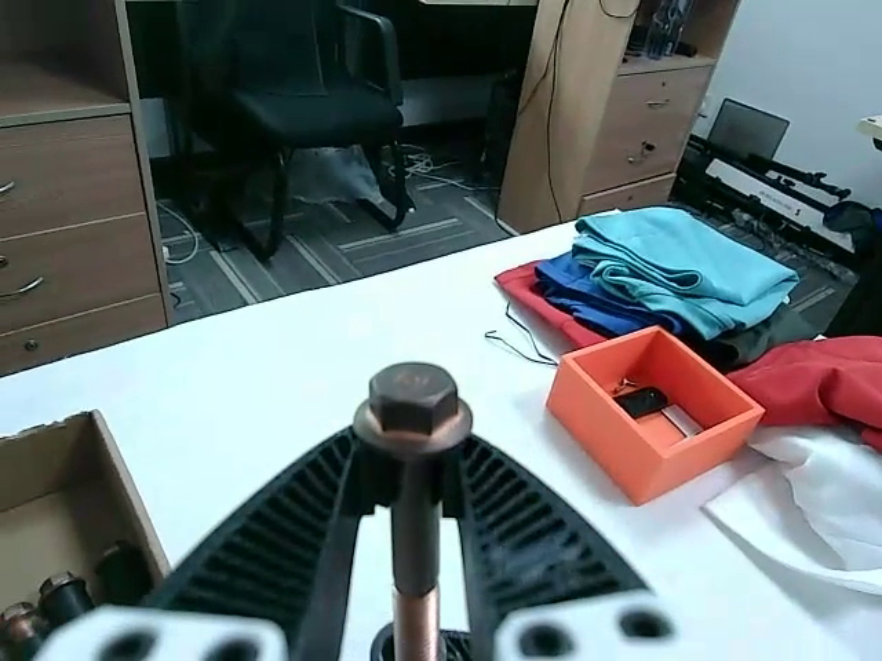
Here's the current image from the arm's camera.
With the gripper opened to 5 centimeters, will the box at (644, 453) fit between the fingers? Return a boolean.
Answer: false
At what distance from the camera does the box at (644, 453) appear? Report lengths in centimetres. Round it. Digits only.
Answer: 40
